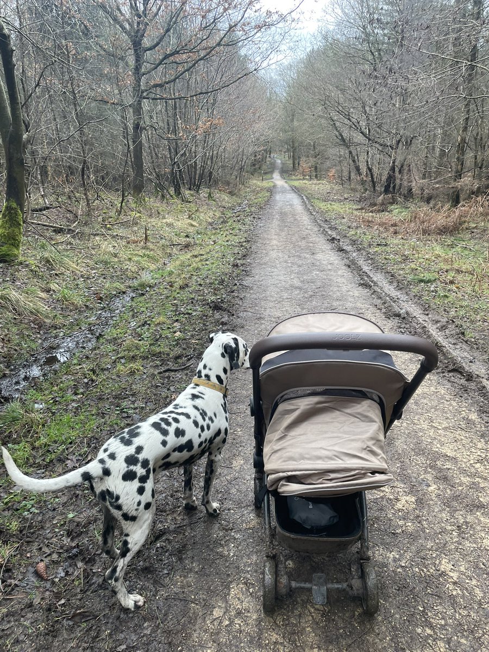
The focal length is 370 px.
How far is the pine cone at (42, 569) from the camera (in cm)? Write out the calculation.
Edges: (40, 560), (42, 579)
True span ~ 14.0 cm
Apparent span = sqrt((42 - 40)**2 + (579 - 560)**2) = 19 px
Depth = focal length * true span / apparent span = 370 * 14.0 / 19 = 272.6 cm
